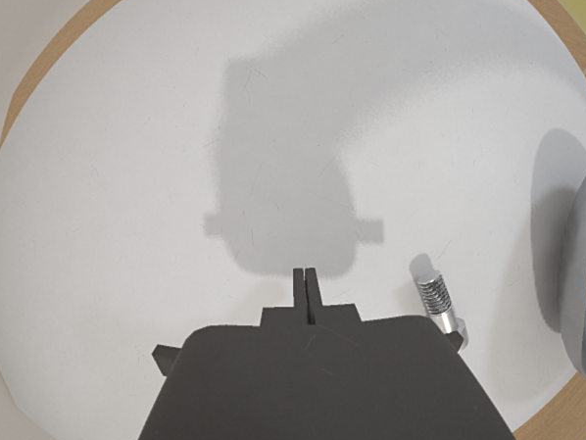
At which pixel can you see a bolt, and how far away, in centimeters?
(441, 305), 11.0 centimeters

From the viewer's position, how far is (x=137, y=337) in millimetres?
151

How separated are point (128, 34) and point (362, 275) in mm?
379

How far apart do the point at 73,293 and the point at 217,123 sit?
231mm

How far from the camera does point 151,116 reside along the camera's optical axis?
0.16 m

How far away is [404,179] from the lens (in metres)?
0.14

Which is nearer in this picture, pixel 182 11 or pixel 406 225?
pixel 406 225

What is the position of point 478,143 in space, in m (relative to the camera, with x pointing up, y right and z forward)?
(0.057, 0.137, 0.130)

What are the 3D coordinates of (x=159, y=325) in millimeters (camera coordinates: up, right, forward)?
(-81, -104, 149)

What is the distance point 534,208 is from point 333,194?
0.17 m

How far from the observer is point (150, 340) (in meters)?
0.15

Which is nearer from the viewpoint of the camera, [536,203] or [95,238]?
[536,203]

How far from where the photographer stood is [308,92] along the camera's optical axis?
148 mm

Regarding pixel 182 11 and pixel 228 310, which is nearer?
pixel 228 310

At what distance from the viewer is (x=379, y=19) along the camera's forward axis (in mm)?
147

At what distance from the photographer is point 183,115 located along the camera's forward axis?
0.16 meters

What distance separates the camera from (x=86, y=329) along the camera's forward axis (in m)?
0.16

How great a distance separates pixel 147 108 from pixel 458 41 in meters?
0.29
